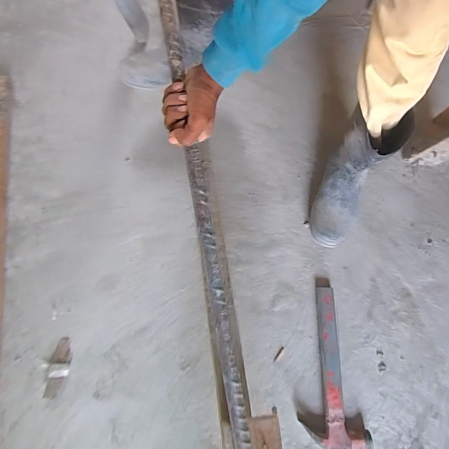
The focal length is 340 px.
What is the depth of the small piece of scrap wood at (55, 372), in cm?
66.4
